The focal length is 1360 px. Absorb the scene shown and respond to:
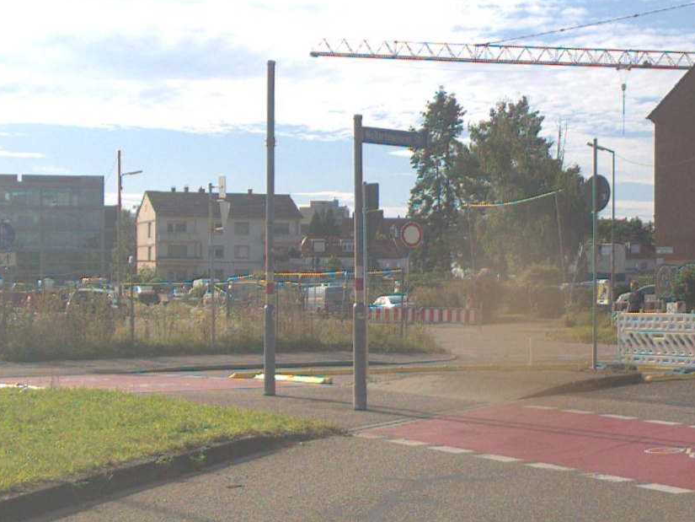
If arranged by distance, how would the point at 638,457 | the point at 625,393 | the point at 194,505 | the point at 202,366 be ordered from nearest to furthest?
the point at 194,505 < the point at 638,457 < the point at 625,393 < the point at 202,366

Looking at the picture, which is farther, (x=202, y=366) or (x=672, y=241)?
(x=672, y=241)

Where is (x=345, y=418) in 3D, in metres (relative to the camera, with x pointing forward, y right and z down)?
(16.26, -0.02, 1.80)

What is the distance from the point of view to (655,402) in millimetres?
18259

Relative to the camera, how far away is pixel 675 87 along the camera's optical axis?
212 ft

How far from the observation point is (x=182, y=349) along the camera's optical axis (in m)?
30.0

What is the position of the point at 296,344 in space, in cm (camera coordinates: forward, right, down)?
(3136, -117, 183)

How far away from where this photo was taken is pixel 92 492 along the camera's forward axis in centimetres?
992

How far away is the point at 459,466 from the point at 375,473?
81 cm

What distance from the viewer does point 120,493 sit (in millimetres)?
10264

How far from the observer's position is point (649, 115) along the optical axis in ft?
216

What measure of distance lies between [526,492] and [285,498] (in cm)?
187

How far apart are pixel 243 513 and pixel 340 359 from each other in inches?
771

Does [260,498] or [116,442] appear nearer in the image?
[260,498]

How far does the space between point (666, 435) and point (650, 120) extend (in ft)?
175

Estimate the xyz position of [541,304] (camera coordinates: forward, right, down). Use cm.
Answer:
(6937, 990, 216)

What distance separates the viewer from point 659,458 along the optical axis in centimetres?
1272

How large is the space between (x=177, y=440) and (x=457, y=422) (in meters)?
4.60

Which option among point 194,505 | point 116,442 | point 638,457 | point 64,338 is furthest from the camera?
point 64,338

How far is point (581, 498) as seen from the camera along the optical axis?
33.2 feet

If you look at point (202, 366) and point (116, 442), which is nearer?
point (116, 442)

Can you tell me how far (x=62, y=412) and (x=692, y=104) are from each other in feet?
175

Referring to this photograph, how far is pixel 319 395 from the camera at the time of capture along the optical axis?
63.7 ft
